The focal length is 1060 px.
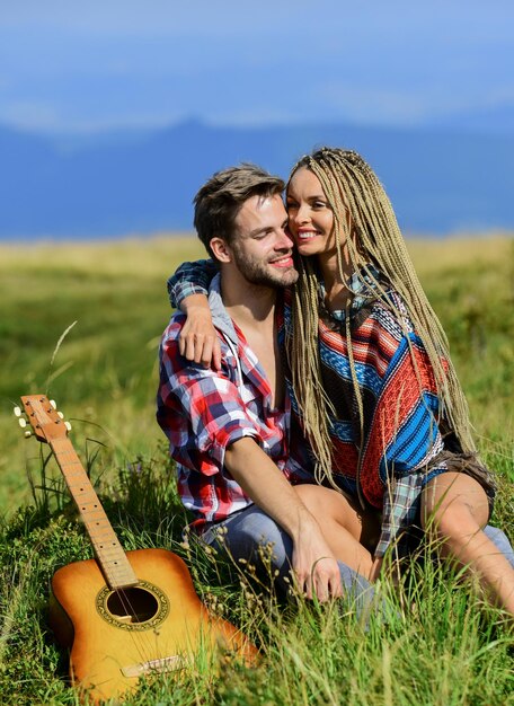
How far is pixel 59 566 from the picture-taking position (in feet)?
15.9

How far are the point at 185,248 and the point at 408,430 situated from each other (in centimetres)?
5138

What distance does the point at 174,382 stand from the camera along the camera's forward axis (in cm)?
456

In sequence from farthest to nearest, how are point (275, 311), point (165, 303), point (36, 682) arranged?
point (165, 303), point (275, 311), point (36, 682)

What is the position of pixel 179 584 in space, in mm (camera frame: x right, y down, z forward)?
(-307, 922, 4219)

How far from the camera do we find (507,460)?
5.26 meters

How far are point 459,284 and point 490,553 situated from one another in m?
12.2

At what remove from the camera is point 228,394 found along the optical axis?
14.7ft

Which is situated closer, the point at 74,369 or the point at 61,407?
the point at 61,407

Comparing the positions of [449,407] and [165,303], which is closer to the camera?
[449,407]

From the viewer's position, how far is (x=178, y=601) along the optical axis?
414 cm

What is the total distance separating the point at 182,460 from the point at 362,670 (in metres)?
1.51

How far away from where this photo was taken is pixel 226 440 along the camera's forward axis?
4328mm

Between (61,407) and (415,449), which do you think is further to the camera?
(61,407)

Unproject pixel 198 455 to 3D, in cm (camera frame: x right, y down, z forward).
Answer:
(-25, 44, 461)

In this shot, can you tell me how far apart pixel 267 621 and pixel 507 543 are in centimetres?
132

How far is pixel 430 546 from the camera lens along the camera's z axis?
4.12m

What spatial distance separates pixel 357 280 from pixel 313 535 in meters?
1.13

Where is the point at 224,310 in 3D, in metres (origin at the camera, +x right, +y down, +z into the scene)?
(-0.14, -0.19, 4.73)

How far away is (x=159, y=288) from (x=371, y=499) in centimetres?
3340

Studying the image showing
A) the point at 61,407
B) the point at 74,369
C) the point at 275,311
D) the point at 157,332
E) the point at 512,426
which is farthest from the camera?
the point at 157,332

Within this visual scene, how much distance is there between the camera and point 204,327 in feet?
14.9

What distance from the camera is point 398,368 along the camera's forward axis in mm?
4402
